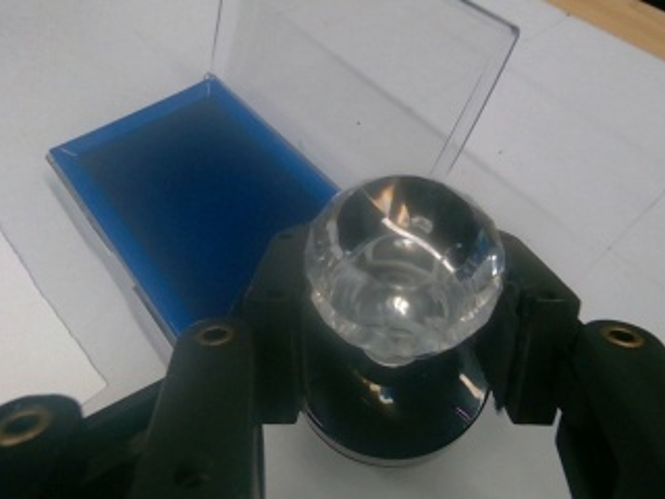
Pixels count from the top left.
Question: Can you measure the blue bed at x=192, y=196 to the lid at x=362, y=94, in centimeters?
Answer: Just about 11.4 centimeters.

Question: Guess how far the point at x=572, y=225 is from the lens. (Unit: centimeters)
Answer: Approximately 19.8 centimeters.

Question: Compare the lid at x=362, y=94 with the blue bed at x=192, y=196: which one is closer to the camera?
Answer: The blue bed is in front.

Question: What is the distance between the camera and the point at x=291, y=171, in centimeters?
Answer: Looks like 19.7 centimeters.

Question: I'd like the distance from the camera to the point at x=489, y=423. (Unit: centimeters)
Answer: 15.2 centimeters, roughly.

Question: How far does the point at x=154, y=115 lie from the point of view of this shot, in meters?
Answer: Looks like 0.217 meters.

